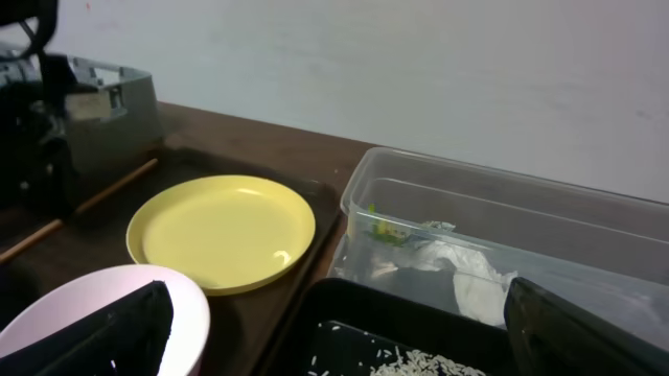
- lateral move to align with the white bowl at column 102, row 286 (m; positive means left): +0.164
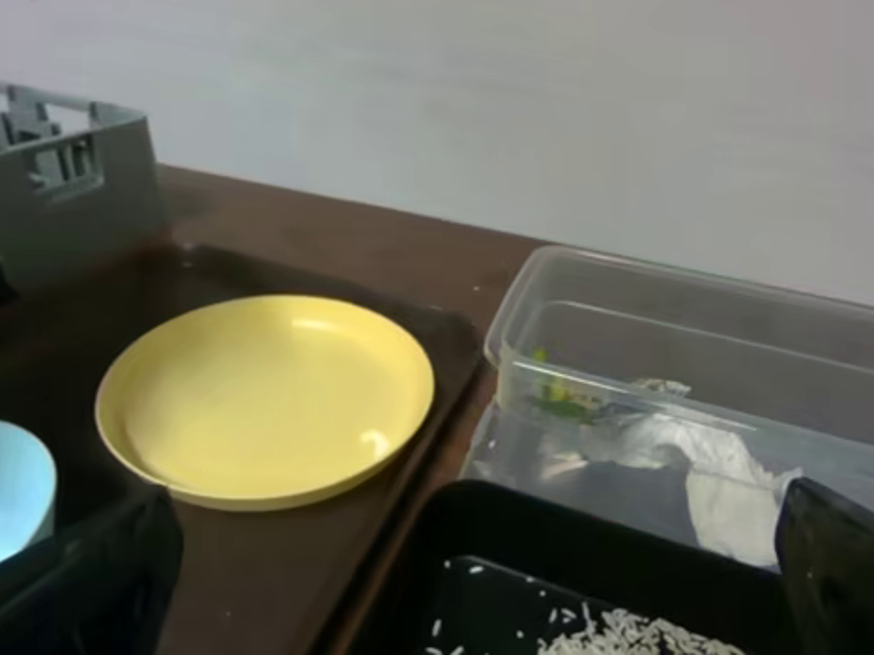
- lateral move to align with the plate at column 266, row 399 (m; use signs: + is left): +0.121
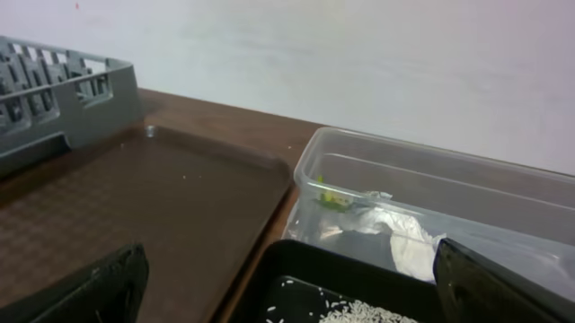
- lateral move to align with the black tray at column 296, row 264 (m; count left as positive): -0.011
